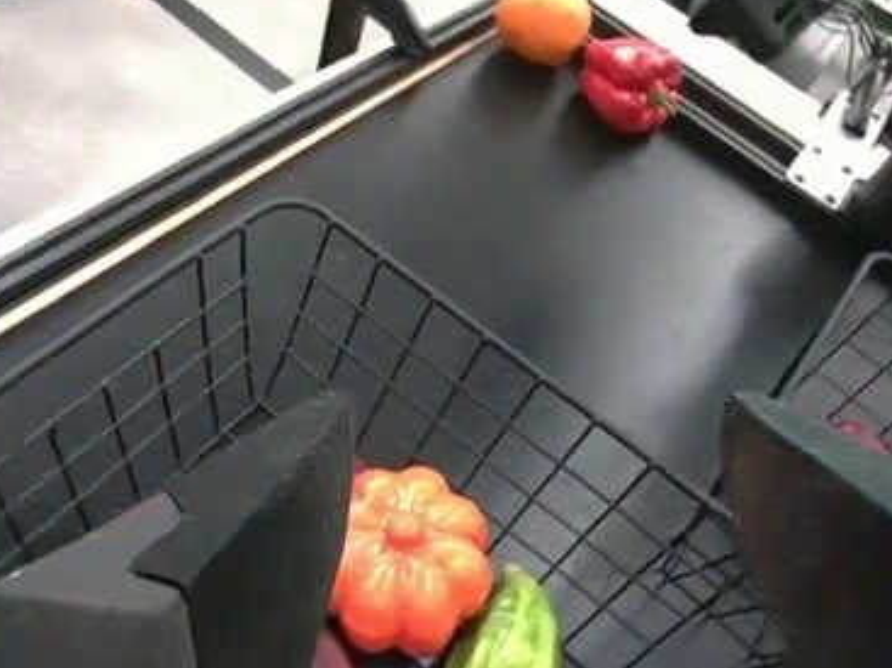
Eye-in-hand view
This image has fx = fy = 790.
<question>Which horizontal direction in the image must a gripper holding the red bell pepper at pixel x=630, y=74 go to deliver it to the orange pumpkin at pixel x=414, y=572, left or right?</question>
<answer>left</answer>
<question>To touch the orange pumpkin, would the camera have to travel farther than the red bell pepper at pixel x=630, y=74 is from it?</question>
<answer>no</answer>
<question>Which direction, left or right in the image, do you nudge the orange pumpkin to move it nearer the red bell pepper at pixel x=630, y=74?</question>
<answer>right</answer>
<question>Using a heat-style depth colormap where near is light and far is dark, would the orange pumpkin or the red bell pepper at pixel x=630, y=74 be the lighter patch? Answer the red bell pepper at pixel x=630, y=74 or the orange pumpkin.</question>
<answer>the orange pumpkin</answer>
